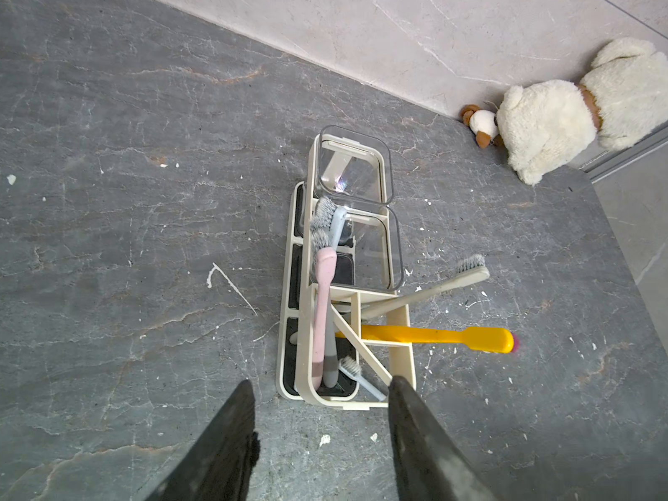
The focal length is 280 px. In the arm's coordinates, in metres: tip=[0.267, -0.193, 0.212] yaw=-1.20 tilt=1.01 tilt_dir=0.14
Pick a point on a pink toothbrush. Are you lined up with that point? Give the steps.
Pink toothbrush: pixel (327, 254)
Where the gripper would land if lowered vertically: (247, 402)
Gap right in the image ≈ 0.034 m
Gap up in the image ≈ 0.094 m
Image right, in the arm's axes = (cos(yaw), sin(yaw)) = (cos(-1.20), sin(-1.20)) = (0.362, -0.932)
Image up, in the arm's axes = (-sin(yaw), cos(yaw)) = (0.932, 0.362)
Move = gap right × image right + gap up × image up = 0.034 × (0.362, -0.932) + 0.094 × (0.932, 0.362) = (0.100, 0.002) m
Goal = tip + move = (0.267, -0.193) + (0.100, 0.002) = (0.367, -0.191) m
Distance to move = √(0.100² + 0.002²) = 0.100 m
Lined up (within 0.02 m)? 0.100 ≥ 0.02, so no
